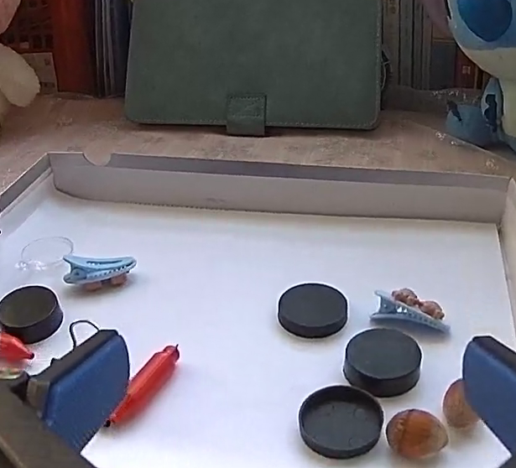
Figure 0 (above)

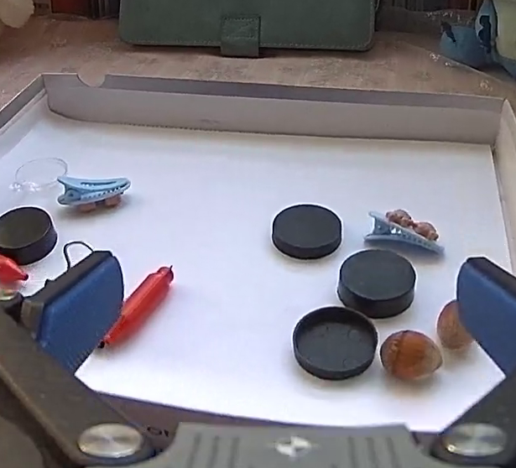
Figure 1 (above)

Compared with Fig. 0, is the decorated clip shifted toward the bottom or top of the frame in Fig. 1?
Top.
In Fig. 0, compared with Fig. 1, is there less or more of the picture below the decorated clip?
Less.
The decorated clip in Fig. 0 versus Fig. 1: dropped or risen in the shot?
Dropped.
